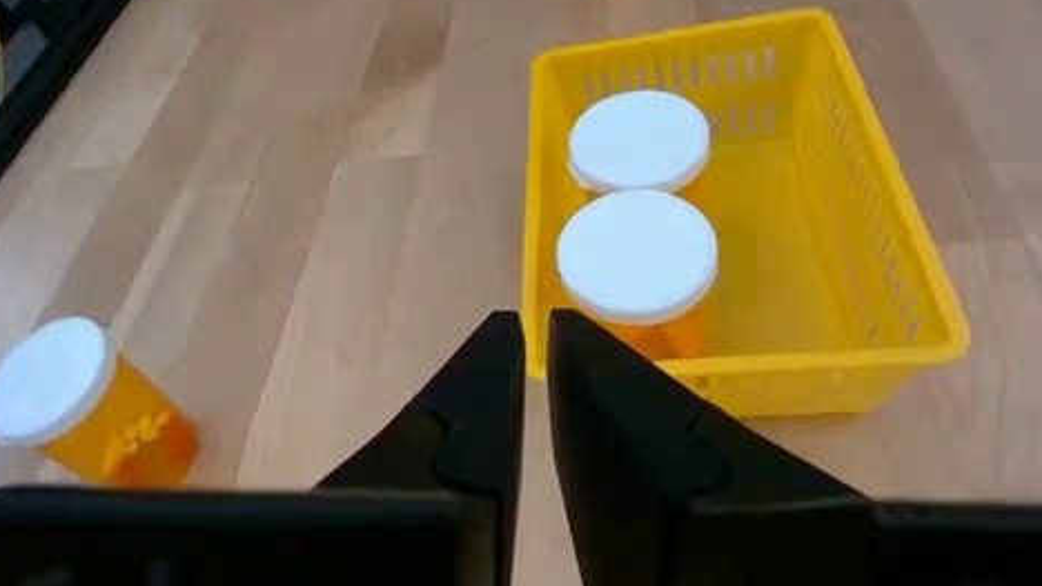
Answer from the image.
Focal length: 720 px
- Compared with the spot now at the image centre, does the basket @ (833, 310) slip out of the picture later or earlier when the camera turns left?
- earlier
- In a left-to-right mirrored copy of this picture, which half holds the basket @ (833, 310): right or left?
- left
